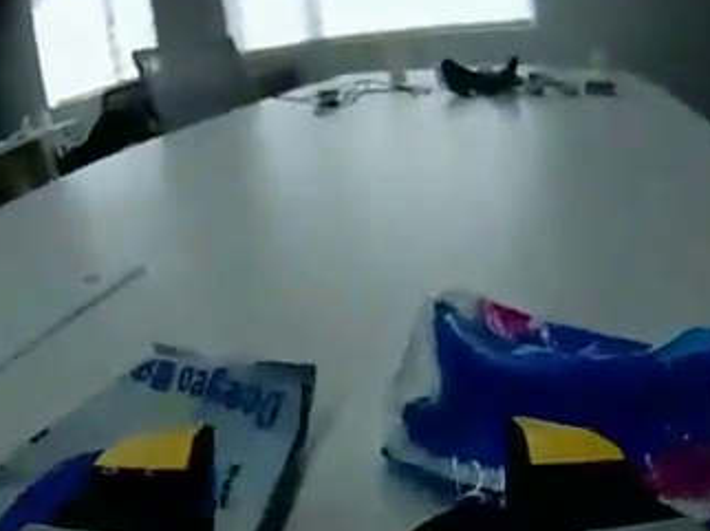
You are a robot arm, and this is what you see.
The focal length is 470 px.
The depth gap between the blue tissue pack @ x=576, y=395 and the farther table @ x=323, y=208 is 0.28 metres.
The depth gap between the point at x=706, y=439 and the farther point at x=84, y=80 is 3.13 metres.
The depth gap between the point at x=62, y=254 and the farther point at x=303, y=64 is 2.01 metres.
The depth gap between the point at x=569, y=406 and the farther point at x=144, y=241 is 0.27 metres.
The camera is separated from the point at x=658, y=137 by 0.52 metres.
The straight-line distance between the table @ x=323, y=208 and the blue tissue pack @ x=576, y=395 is 0.32 metres.
